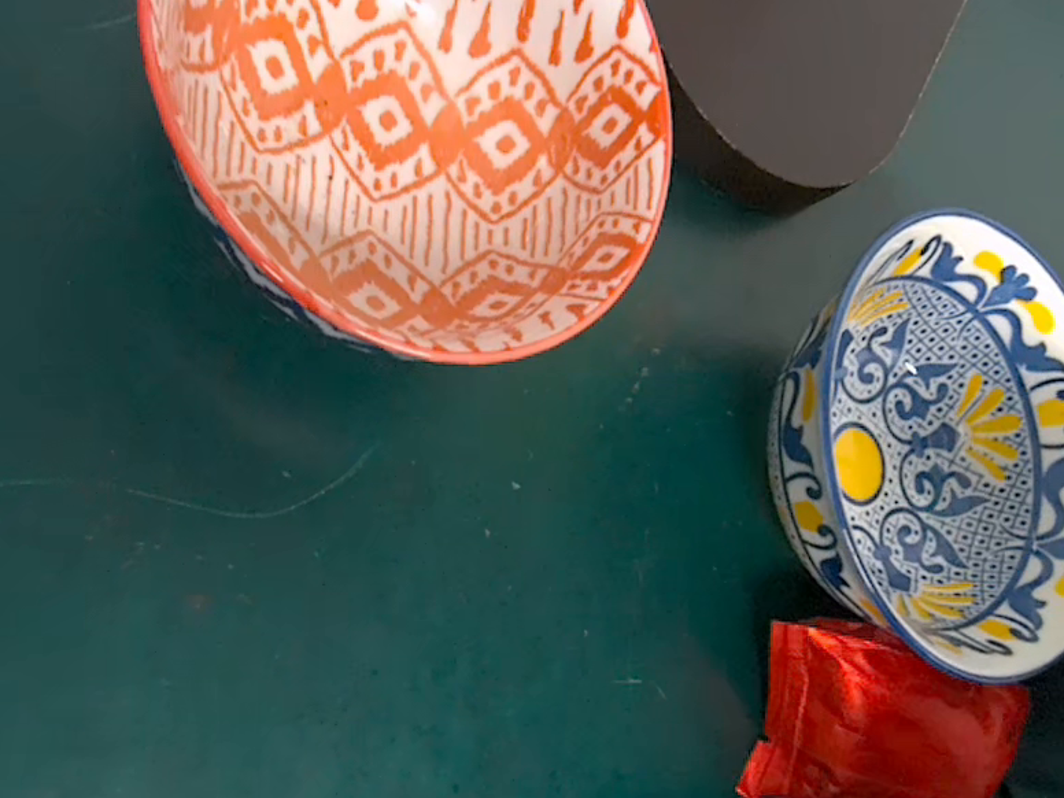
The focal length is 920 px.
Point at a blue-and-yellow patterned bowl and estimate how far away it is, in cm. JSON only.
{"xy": [941, 403], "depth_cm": 28.0}
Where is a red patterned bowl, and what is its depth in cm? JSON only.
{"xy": [402, 61], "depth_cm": 22.0}
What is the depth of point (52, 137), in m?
0.204
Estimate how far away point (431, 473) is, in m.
0.234
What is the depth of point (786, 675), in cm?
26.2
